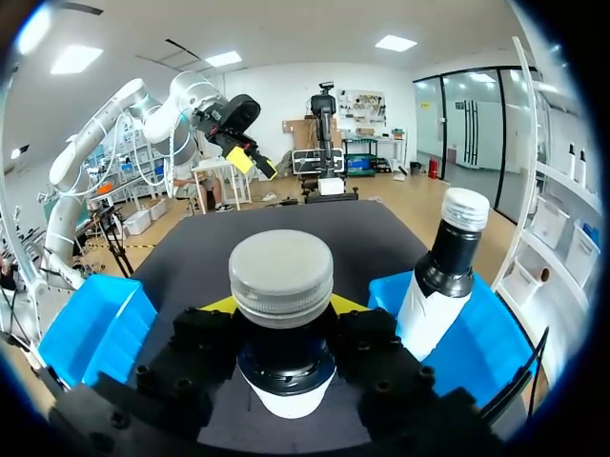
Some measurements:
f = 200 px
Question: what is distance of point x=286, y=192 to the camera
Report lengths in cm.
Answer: 313.1cm.

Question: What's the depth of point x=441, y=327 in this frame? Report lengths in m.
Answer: 0.128m.

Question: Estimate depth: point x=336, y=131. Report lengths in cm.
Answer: 319.5cm.

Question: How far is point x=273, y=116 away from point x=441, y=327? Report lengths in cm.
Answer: 430.6cm.

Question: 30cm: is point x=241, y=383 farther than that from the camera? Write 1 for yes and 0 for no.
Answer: 0

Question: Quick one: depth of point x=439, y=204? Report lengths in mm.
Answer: 2306mm.

